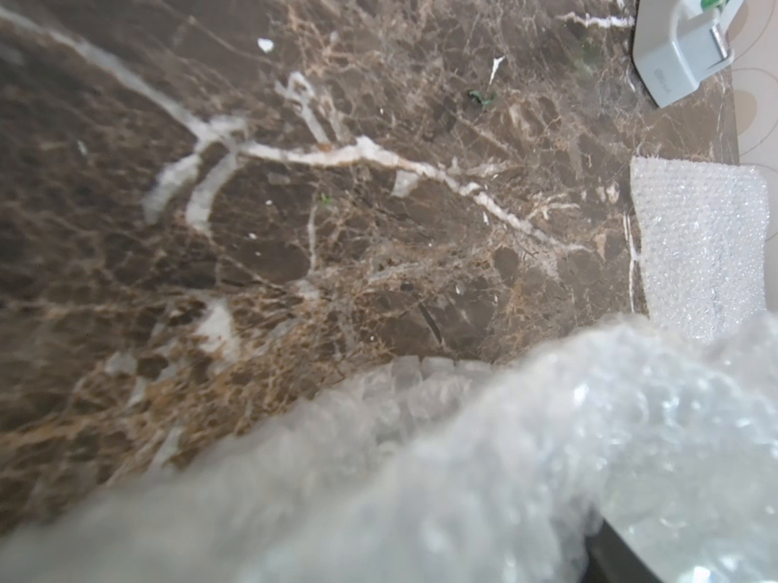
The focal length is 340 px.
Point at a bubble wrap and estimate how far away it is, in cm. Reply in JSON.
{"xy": [701, 204], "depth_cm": 28.5}
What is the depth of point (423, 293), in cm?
12.6
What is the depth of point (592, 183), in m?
0.199
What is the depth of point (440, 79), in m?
0.136
